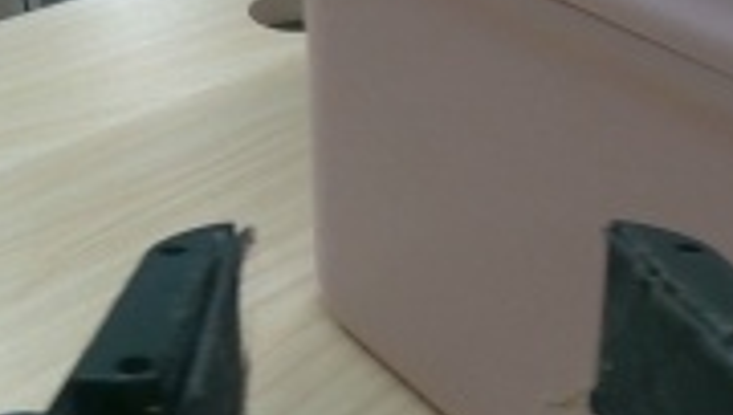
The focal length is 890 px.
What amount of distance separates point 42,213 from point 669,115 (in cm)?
22.8

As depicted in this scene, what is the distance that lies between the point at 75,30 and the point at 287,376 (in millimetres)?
241

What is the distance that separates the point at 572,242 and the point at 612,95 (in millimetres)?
34

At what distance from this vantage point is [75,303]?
0.268 metres

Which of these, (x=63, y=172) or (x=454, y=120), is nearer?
(x=454, y=120)

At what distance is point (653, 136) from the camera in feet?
0.471

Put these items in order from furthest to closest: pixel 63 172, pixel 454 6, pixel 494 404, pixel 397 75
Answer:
1. pixel 63 172
2. pixel 494 404
3. pixel 397 75
4. pixel 454 6

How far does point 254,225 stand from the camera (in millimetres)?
301

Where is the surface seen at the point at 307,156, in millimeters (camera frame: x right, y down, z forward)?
(-22, -19, 337)

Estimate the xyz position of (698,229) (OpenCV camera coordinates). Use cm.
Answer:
(5.2, 0.4, 13.8)

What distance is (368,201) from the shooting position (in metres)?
0.215

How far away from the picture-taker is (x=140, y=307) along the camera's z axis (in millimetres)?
81

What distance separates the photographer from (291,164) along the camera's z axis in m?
0.331

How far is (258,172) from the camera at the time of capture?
326 mm

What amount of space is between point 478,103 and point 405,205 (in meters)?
0.040

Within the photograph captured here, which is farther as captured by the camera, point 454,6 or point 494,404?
point 494,404

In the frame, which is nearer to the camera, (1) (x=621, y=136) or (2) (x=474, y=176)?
(1) (x=621, y=136)

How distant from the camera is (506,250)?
0.184 metres

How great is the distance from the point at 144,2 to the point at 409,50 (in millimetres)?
296

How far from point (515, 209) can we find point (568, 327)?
2.7 centimetres

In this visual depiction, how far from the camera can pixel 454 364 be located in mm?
217

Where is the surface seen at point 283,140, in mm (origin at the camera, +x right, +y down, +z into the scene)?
(-33, -26, 345)

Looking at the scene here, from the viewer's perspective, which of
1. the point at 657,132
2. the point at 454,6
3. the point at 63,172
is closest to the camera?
the point at 657,132
